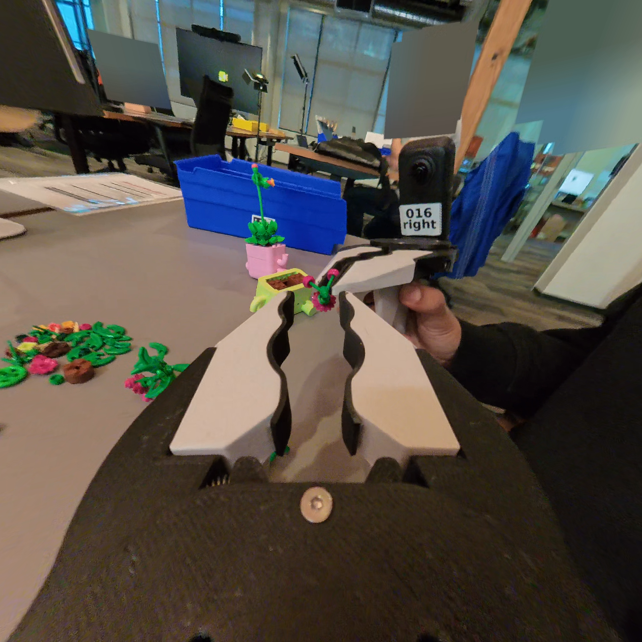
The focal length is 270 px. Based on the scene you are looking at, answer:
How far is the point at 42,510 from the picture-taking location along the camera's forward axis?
13.6 centimetres

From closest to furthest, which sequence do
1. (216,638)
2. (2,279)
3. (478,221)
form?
(216,638) < (2,279) < (478,221)

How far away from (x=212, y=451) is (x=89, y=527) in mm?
23

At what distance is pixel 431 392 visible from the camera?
0.257 ft

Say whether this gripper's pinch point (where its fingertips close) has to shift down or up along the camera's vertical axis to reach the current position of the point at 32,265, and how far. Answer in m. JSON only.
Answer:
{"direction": "up", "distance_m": 0.048}

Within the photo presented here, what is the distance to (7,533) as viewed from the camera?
127 millimetres

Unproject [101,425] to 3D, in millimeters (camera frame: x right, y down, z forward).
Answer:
(-143, 69, 176)

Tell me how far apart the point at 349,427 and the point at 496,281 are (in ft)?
10.735

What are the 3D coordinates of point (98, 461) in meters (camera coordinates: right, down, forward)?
(-0.132, 0.083, 0.159)

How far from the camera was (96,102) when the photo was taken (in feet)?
1.179

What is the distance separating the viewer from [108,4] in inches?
191.79

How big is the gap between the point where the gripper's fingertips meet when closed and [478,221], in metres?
1.648

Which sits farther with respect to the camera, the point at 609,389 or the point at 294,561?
the point at 609,389

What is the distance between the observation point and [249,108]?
478.7 cm

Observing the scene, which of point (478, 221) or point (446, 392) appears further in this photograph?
point (478, 221)

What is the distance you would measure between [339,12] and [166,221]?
22.470 ft

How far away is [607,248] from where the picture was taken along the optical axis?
2.268m

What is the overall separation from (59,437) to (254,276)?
254mm

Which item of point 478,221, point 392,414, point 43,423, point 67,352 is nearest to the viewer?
point 392,414

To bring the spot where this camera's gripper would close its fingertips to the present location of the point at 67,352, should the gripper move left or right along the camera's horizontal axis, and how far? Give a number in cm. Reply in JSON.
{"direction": "left", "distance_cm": 20.4}

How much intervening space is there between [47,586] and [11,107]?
0.469 m

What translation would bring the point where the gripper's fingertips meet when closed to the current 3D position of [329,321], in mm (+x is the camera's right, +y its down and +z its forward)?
(10, 15, 179)

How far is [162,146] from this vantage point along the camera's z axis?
183.2cm

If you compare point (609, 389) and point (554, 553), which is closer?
point (554, 553)

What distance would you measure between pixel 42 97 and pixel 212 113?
2.030m

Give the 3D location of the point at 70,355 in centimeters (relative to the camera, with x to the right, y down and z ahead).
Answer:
(-19.7, 2.7, 21.2)

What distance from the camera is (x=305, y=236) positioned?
0.491m
